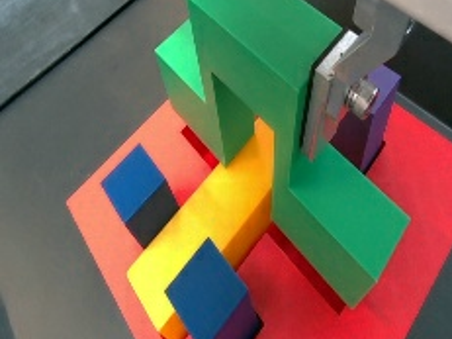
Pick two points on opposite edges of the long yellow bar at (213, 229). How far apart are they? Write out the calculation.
True span ≈ 4.8 cm
Edges: (183, 207), (245, 254)
Apparent span = sqrt((245 - 183)^2 + (254 - 207)^2) = 78 px
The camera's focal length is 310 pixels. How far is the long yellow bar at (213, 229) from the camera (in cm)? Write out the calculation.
Depth = focal length * true span / apparent span = 310 * 4.8 / 78 = 19.1 cm
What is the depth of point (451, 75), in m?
0.268
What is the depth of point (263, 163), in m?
0.206
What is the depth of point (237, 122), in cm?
19.7
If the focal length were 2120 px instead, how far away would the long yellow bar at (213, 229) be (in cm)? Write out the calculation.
Depth = focal length * true span / apparent span = 2120 * 4.8 / 78 = 130.5 cm
